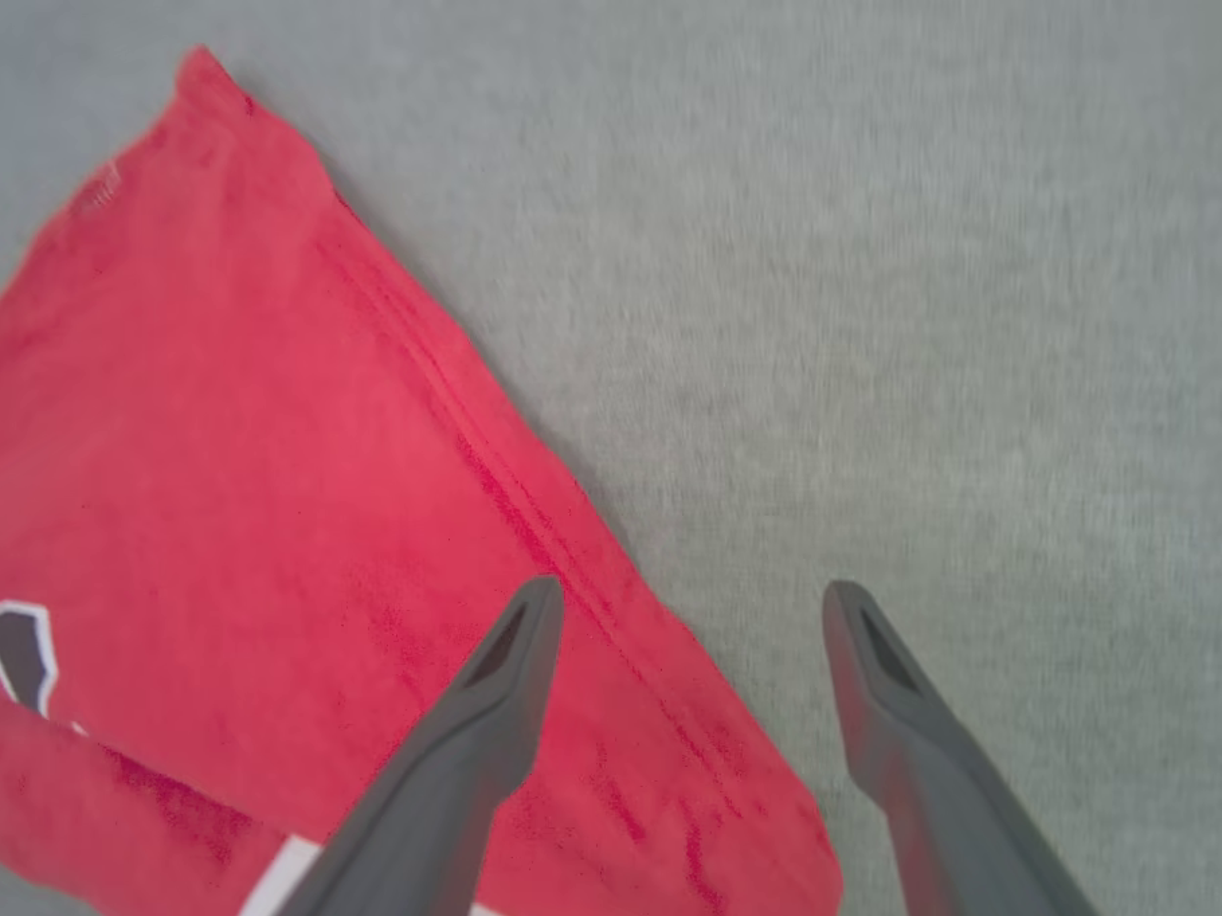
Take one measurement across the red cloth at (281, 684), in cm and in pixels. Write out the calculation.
Real size ≈ 18.4 cm
Opposite edges: (41, 882), (556, 459)
Size in the image = sqrt((556 - 41)^2 + (882 - 459)^2) = 666 px
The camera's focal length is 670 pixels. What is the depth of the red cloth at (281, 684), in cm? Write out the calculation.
Depth = focal length * real size / size in the image = 670 * 18.4 / 666 = 18.5 cm
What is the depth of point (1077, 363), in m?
0.16
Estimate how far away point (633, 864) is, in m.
0.15
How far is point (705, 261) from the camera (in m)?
0.18
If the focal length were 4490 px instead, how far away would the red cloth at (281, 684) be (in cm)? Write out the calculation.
Depth = focal length * real size / size in the image = 4490 * 18.4 / 666 = 124.0 cm
